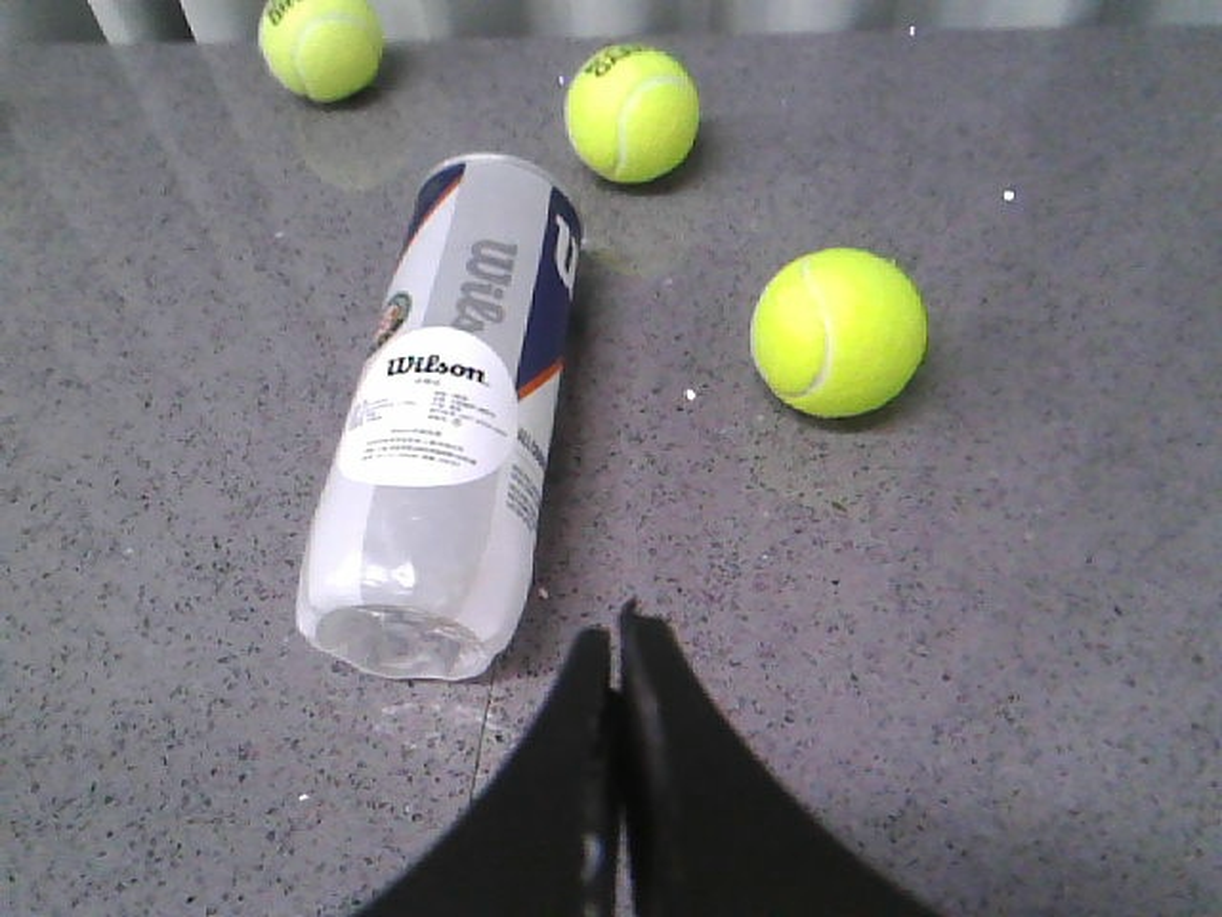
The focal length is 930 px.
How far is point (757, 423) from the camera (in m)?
0.385
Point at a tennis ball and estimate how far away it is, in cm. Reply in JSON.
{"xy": [837, 323], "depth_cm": 34.2}
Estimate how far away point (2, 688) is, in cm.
33.2
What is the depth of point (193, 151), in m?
0.539
